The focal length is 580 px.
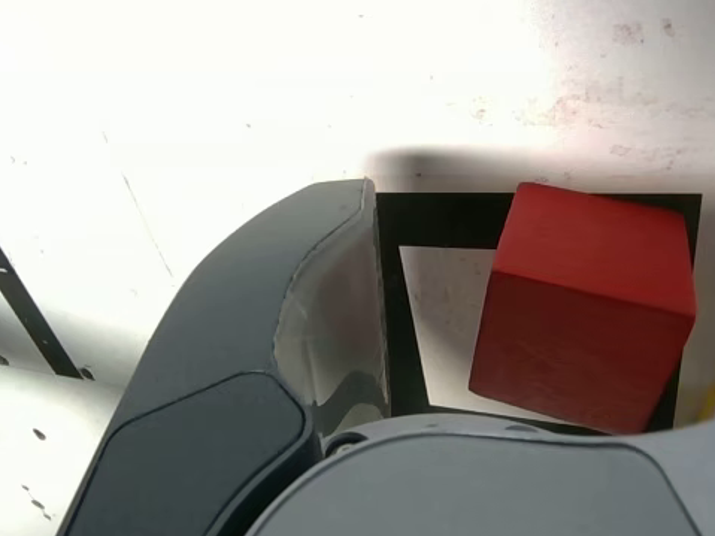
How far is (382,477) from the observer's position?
59mm

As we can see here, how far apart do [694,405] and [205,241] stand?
166 millimetres

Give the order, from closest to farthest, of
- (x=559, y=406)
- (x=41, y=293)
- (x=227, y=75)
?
(x=559, y=406)
(x=227, y=75)
(x=41, y=293)

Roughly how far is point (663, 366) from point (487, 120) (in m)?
0.069

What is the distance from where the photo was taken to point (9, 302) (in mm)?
284

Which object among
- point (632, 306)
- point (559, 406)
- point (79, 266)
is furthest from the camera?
point (79, 266)

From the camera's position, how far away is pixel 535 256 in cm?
12.1

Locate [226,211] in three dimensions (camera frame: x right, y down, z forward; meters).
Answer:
(-0.044, -0.019, 0.195)

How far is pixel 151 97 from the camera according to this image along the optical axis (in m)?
0.178

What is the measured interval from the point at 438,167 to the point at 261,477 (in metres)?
0.109

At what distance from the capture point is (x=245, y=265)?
96 mm

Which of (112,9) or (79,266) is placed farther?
(79,266)

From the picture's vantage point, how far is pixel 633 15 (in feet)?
0.388

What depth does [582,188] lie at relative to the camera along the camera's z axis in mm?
145

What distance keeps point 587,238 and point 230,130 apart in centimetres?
10.7

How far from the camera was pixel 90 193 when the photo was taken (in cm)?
21.5

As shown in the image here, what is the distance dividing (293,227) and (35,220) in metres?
0.179

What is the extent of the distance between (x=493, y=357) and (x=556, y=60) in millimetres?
69

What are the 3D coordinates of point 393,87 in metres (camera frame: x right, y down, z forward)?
(0.009, -0.046, 0.147)

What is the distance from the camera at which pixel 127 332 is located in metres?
0.261

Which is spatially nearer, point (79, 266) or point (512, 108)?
point (512, 108)

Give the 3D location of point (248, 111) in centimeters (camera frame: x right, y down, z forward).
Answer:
(-3.2, -4.6, 16.8)

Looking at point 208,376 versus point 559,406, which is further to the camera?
point 559,406
